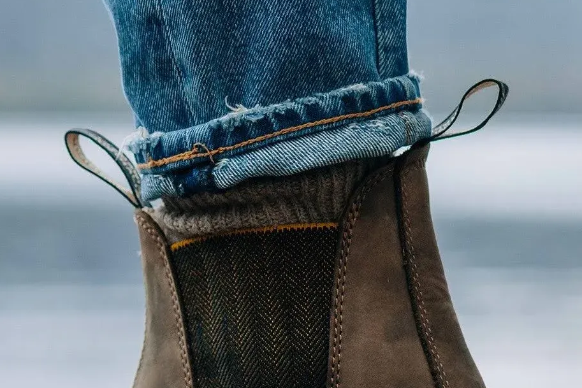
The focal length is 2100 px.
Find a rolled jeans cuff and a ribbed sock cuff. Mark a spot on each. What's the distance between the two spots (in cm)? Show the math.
Rolled jeans cuff: at (282, 139), depth ≈ 79.7 cm
Ribbed sock cuff: at (264, 202), depth ≈ 82.2 cm
Difference in the image plane ≈ 2.5 cm
Depth difference = 82.2 - 79.7 = 2.5 cm
Straight-line distance = √(difference in the image plane² + depth difference²) = √(2.5² + 2.5²) = 3.5 cm
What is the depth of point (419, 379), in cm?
84.8
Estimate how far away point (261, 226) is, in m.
0.829
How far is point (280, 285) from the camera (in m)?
0.839
